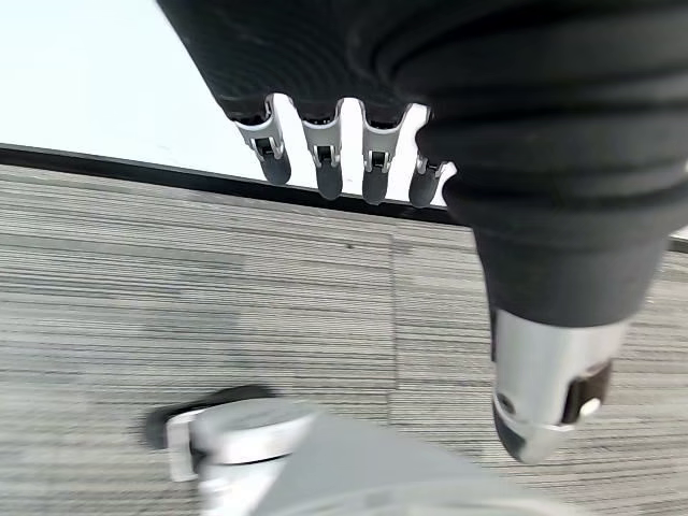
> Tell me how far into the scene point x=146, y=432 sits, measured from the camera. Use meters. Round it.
0.50
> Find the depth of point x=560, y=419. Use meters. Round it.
0.08
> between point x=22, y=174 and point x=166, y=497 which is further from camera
point x=22, y=174
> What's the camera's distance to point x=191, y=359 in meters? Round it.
0.55
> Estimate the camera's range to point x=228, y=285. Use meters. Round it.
0.60
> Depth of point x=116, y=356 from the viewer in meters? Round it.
0.52
